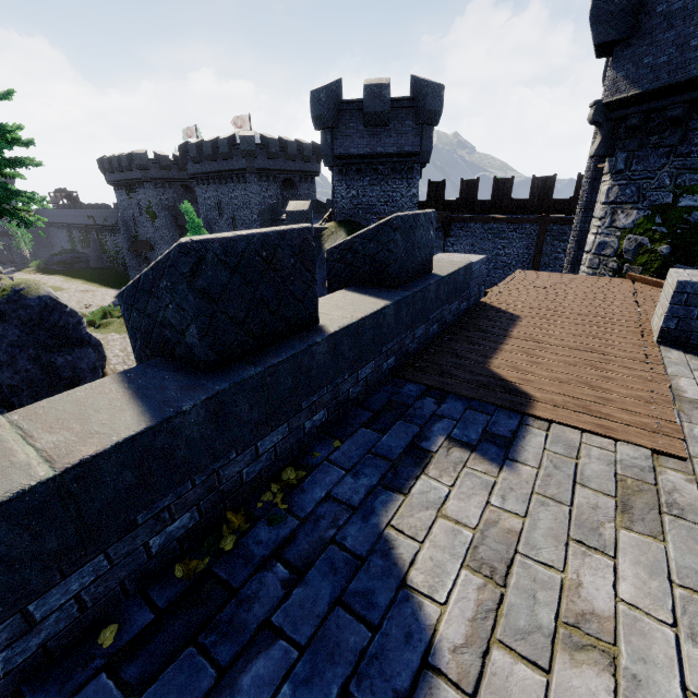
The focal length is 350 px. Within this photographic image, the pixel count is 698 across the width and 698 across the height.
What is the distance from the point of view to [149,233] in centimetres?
4872

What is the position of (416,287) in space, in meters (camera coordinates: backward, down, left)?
(-4.96, -0.88, -0.95)

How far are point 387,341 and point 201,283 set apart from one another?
253 centimetres

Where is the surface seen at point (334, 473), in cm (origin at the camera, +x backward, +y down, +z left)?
(-310, 111, 13)

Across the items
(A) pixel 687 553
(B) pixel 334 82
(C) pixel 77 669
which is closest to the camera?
(C) pixel 77 669

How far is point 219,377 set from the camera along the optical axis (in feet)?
8.53

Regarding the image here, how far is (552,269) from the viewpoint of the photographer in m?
19.0

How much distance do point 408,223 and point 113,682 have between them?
5004mm

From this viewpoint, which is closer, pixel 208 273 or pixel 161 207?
pixel 208 273

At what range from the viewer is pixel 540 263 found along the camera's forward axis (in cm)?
1922

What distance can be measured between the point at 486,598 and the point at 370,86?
21.6 m

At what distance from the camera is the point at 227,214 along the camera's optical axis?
1507 inches

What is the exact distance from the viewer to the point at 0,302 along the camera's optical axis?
14.9 metres

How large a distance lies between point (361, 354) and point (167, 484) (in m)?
2.29

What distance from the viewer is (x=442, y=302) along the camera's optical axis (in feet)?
19.0

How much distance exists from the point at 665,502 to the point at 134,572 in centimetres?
389

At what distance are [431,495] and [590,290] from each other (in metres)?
8.00

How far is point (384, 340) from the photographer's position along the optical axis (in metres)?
4.34

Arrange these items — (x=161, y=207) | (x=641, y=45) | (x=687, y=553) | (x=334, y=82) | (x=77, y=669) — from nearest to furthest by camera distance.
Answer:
1. (x=77, y=669)
2. (x=687, y=553)
3. (x=641, y=45)
4. (x=334, y=82)
5. (x=161, y=207)

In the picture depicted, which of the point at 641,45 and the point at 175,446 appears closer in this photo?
the point at 175,446

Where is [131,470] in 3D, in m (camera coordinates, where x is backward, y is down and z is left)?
(-2.03, 0.71, 1.26)

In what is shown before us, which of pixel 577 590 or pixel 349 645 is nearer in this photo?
pixel 349 645

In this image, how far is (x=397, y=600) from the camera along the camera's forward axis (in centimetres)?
213
